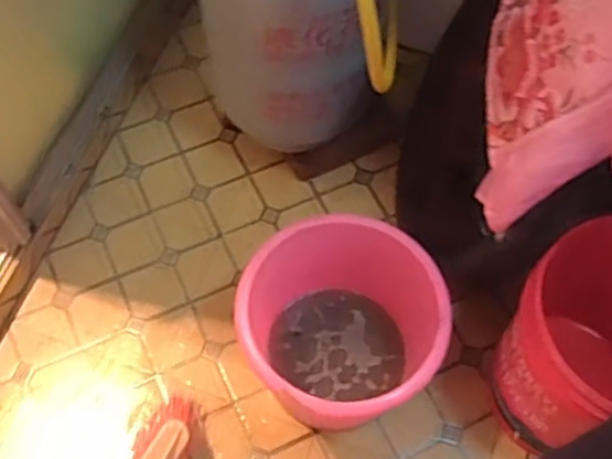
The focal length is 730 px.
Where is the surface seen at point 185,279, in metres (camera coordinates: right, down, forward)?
(-0.235, 0.098, 1.424)

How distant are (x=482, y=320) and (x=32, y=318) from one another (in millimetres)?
850

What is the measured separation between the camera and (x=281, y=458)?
1.270 m

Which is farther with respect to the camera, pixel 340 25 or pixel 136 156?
pixel 136 156

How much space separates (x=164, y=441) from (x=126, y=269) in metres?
0.391

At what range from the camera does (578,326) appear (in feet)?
4.331

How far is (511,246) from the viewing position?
115.1 cm

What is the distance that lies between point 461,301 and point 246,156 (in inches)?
21.27

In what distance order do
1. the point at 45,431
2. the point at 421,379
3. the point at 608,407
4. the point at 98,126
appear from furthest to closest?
1. the point at 98,126
2. the point at 45,431
3. the point at 421,379
4. the point at 608,407

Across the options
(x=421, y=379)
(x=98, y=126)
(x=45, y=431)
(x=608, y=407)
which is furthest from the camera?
(x=98, y=126)

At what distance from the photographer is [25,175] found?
1.374 metres

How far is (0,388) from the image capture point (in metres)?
1.316

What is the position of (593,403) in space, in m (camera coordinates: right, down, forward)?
(0.376, 0.227, 0.942)

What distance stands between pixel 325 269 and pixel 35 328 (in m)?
0.558

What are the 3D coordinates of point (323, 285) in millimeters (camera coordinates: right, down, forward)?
(33, 103, 1344)

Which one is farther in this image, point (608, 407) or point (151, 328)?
point (151, 328)

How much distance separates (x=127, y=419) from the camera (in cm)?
130.7

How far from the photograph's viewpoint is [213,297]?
140.9 cm

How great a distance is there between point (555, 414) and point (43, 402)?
0.878 metres

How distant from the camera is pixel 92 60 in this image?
4.814 feet

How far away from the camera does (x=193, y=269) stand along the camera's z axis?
4.719ft

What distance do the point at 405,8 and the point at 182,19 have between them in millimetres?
544
